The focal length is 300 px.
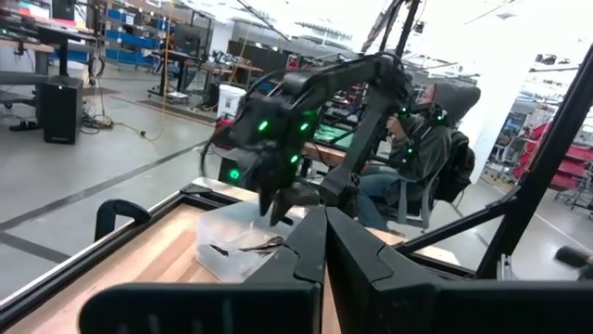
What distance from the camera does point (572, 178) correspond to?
17.392 feet

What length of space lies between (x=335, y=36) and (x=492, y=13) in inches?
93.50

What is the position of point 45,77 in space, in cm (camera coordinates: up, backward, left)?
(91.5, -295.4, 251.4)

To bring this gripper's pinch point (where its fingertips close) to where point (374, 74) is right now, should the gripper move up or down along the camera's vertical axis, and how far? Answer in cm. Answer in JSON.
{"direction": "up", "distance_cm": 20.5}

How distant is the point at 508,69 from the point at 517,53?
0.245 metres

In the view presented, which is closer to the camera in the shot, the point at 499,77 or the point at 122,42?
the point at 499,77

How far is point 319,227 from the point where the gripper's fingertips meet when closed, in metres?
0.024

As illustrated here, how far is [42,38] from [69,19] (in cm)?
45.3

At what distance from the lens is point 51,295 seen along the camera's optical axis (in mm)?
405

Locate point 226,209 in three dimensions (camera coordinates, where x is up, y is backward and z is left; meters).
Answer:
(-0.080, -0.606, 0.145)

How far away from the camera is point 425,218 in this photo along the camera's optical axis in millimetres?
2048

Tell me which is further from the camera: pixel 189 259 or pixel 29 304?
pixel 189 259

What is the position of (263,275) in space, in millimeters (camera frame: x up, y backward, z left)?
(-21, -60, 7)

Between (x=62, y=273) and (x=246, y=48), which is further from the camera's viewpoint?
(x=246, y=48)

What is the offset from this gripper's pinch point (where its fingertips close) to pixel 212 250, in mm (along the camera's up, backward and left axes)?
(-118, -398, 155)

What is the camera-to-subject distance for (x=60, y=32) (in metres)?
3.269

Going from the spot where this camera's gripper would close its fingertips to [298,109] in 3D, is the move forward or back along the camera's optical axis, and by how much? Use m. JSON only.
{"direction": "forward", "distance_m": 0.362}

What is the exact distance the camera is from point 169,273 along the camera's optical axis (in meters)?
0.502

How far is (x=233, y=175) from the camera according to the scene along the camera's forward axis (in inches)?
88.05

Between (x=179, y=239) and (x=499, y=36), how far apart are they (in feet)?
18.137

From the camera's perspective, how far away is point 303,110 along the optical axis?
478 millimetres

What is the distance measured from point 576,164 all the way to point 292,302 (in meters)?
7.157

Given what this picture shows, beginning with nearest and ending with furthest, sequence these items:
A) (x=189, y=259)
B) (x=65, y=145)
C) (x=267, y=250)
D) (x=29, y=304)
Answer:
(x=29, y=304), (x=189, y=259), (x=267, y=250), (x=65, y=145)

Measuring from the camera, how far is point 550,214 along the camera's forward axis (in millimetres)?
4669

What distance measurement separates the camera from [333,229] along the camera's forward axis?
0.284 feet

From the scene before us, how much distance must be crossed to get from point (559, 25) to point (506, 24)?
0.690 meters

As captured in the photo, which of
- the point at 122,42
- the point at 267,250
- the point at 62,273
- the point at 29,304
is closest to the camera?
the point at 29,304
